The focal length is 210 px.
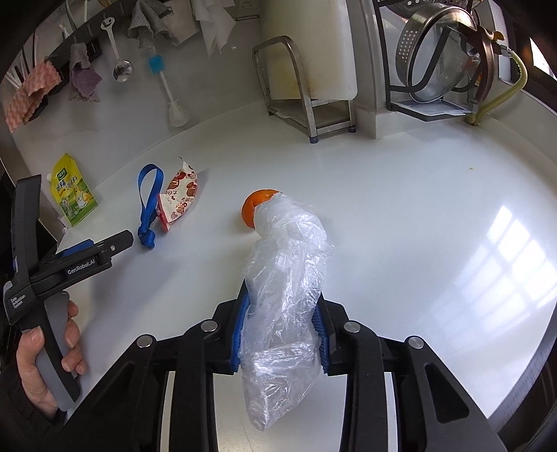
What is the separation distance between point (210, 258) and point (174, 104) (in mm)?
378

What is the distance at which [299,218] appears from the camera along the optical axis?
127 mm

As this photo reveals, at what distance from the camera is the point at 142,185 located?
36.3 centimetres

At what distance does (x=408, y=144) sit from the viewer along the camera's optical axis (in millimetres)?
249

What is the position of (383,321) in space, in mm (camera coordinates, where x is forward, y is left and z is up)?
(121, -68, -55)

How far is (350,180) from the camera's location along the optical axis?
0.220m

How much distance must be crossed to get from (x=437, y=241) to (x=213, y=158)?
348 mm

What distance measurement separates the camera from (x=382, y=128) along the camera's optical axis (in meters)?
0.258

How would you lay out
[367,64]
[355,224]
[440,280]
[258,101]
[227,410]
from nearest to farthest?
[227,410], [440,280], [355,224], [367,64], [258,101]

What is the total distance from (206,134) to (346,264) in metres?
0.426

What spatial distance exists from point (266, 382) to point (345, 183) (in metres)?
0.199

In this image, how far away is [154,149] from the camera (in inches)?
15.79

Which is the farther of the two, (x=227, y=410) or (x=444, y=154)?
(x=444, y=154)

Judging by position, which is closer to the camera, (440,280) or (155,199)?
(440,280)

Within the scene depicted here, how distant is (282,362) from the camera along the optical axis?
0.280ft

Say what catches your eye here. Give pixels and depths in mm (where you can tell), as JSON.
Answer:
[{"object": "wrapper", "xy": [179, 198], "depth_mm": 241}, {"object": "strap", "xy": [148, 205], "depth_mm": 232}, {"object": "clear plastic bag", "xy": [284, 279]}, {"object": "orange", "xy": [256, 203]}, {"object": "steel colander rack", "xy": [439, 63]}]

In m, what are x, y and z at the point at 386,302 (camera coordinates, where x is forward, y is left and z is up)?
(0.129, -0.074, -0.044)

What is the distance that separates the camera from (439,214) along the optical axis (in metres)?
0.163
